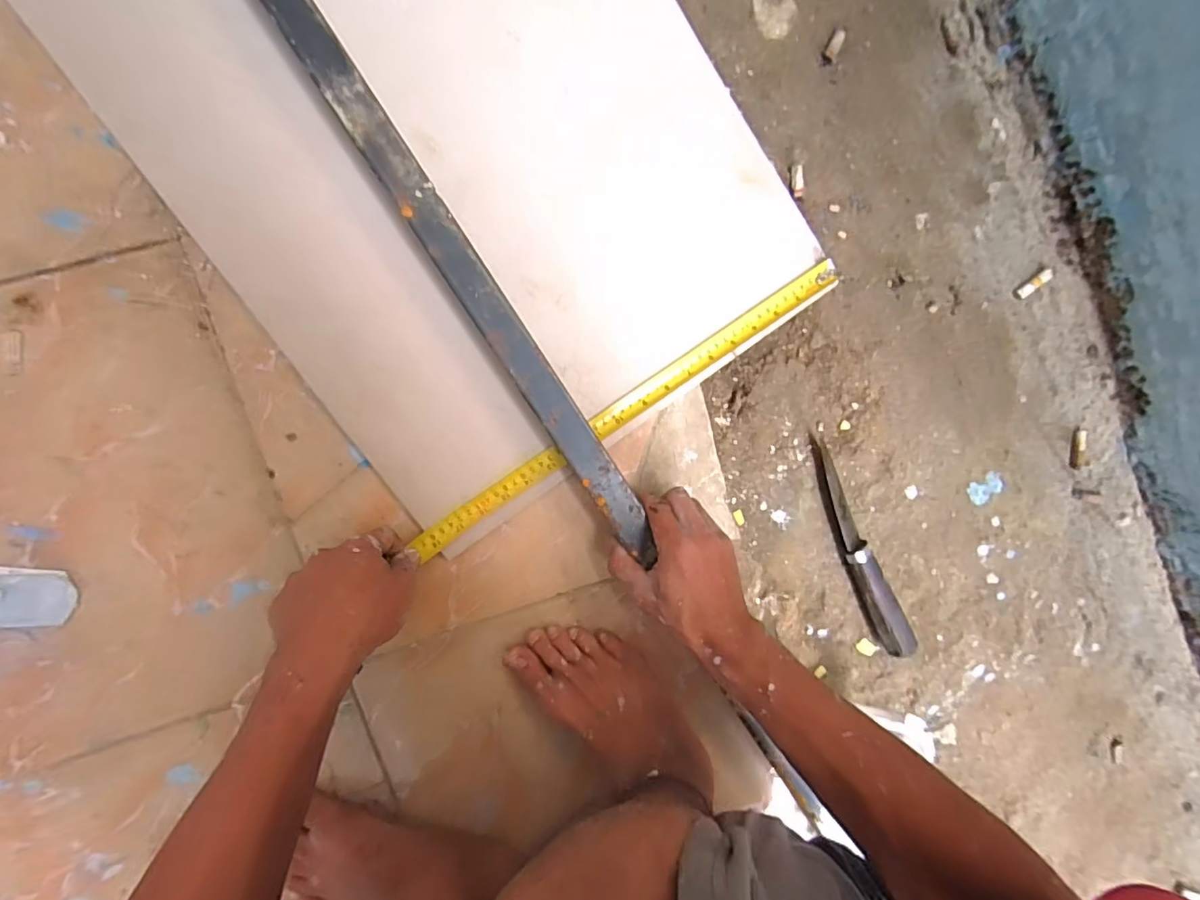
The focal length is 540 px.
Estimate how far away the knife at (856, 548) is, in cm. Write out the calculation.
Edge pixels: (810, 438), (912, 655)
Physical size parallel to the image plane ≈ 24.5 cm
Size in the image = √((912 - 810)² + (655 - 438)²) = 240 px
Depth = focal length · physical size / size in the image = 540 · 24.5 / 240 = 55.1 cm
